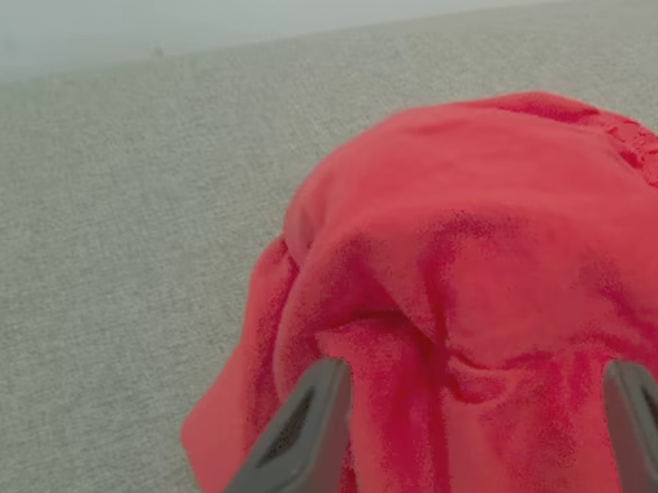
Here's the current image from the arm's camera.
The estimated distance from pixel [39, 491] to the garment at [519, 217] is 149 mm.
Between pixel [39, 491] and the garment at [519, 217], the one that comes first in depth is the garment at [519, 217].
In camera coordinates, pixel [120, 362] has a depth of 208 mm.
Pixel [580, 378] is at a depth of 114 mm.
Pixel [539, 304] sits 112 mm from the camera.
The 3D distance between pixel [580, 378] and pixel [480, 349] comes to 21 mm.
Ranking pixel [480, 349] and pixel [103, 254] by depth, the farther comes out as pixel [103, 254].
